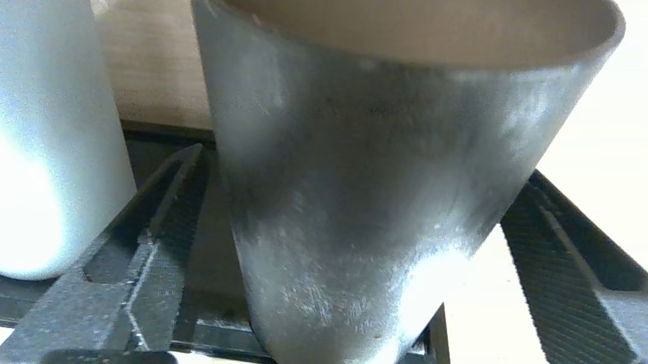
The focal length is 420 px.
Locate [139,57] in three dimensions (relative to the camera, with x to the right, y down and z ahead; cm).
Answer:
(-9.4, -6.3, 20.9)

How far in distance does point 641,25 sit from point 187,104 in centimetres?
21.6

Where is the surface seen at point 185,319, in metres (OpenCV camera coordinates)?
(-0.049, 0.048, 0.144)

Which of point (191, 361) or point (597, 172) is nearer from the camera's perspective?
point (191, 361)

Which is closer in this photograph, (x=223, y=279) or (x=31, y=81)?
(x=31, y=81)

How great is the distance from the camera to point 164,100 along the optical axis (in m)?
0.225

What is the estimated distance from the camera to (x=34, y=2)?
0.089 m

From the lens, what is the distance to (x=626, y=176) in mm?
240

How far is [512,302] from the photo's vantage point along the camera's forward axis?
22.7cm

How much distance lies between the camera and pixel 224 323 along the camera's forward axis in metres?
0.143

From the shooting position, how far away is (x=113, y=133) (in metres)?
0.135

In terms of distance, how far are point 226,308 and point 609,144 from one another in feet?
0.701

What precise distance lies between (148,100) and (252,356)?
15.4cm

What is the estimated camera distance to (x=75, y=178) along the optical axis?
0.402ft

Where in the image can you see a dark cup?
(390, 136)

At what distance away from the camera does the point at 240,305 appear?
5.87 inches

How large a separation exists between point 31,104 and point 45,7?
25 mm
